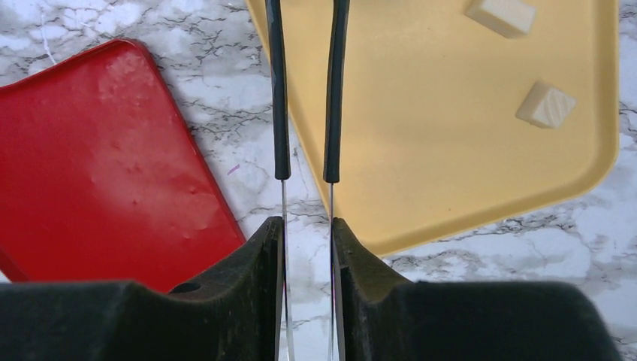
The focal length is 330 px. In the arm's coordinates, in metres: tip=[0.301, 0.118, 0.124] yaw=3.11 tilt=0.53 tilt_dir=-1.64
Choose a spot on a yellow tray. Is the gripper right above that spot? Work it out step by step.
Yellow tray: pixel (450, 167)
Where the gripper would land: (310, 164)
Offset right in the image: about 0.109 m
Offset up in the image: about -0.008 m
Image right, in the arm's axes = (cos(yaw), sin(yaw)) = (cos(3.11), sin(3.11)) = (-1.000, 0.032)
Image up, in the arm's axes = (-sin(yaw), cos(yaw)) = (-0.032, -1.000)
Move = offset right * image right + offset up * image up = 0.109 * (-1.000, 0.032) + (-0.008) * (-0.032, -1.000) = (-0.109, 0.011) m
Target = tip + move = (0.301, 0.118) + (-0.109, 0.011) = (0.192, 0.129) m
Length of the move = sqrt((-0.109)^2 + 0.011^2) = 0.110 m
Lined up (within 0.02 m)? 0.110 >= 0.02, so no
